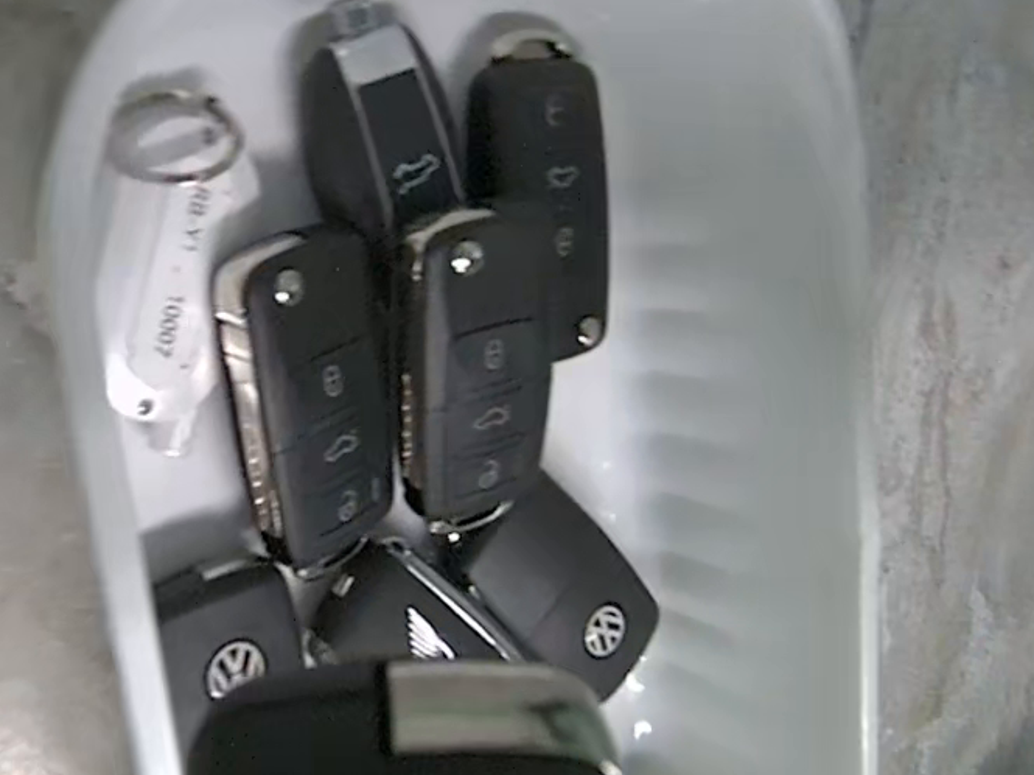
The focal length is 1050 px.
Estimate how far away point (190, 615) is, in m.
0.208
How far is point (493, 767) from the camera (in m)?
0.072
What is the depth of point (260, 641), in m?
0.214
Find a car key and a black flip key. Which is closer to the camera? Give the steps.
Car key: at (291, 291), depth ≈ 19.8 cm
Black flip key: at (540, 564), depth ≈ 25.0 cm
Depths: 19.8 < 25.0
Closer to the camera: car key
